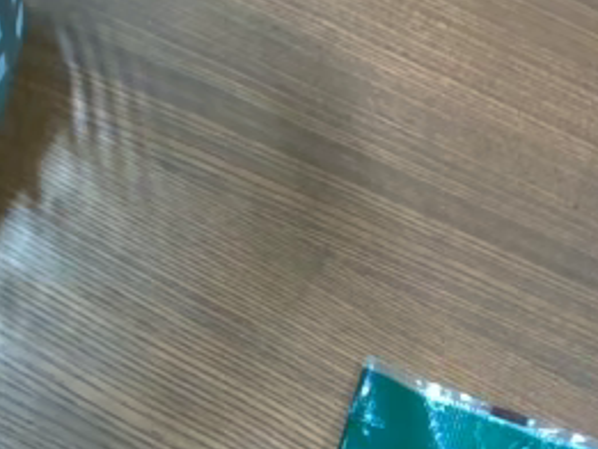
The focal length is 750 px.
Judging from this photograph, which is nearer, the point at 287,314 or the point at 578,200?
the point at 287,314

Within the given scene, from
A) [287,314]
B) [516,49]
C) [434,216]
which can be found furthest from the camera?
[516,49]

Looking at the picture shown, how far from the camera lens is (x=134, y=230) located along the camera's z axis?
302 mm

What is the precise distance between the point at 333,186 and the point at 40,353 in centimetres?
13.5

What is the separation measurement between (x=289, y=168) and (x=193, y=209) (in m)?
0.045

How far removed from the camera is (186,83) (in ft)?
1.066

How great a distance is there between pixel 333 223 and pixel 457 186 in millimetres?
59

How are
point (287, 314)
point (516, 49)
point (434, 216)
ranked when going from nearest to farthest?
point (287, 314) < point (434, 216) < point (516, 49)

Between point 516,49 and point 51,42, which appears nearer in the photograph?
point 51,42

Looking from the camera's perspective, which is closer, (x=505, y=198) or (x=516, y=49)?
(x=505, y=198)

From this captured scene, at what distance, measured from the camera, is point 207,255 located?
0.304 m

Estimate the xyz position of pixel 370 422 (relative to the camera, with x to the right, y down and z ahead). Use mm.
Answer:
(27, 76, 290)

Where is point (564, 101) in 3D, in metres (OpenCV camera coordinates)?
(0.127, -0.058, 0.351)

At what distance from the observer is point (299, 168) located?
12.63 inches

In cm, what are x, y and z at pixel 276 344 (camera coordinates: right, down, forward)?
(-0.9, 4.7, 29.8)

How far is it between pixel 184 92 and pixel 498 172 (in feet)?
0.474

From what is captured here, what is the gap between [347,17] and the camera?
1.138 ft

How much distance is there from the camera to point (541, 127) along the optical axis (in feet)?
1.132

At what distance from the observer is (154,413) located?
283 mm

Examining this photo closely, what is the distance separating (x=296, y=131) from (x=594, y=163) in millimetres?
140

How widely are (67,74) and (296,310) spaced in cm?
14.1

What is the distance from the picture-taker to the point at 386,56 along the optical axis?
0.344m

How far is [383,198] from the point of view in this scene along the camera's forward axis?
32.3cm
